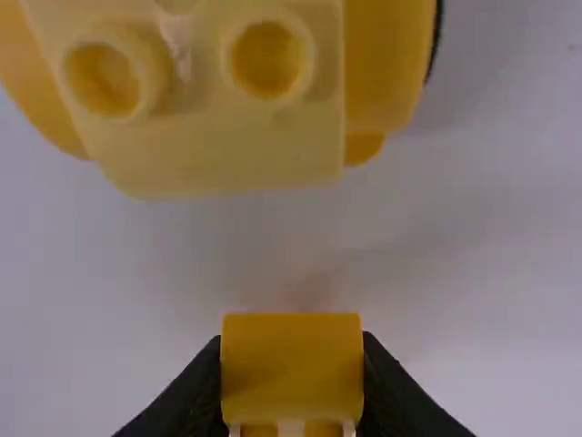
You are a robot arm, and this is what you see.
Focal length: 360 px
To center the gripper's aim on the yellow block @ (292, 350), which vertical direction in the camera picture?
Answer: up
What is the depth value of the yellow block @ (292, 350)? In cm, please. Round it. Spell it out.
Answer: eight centimetres
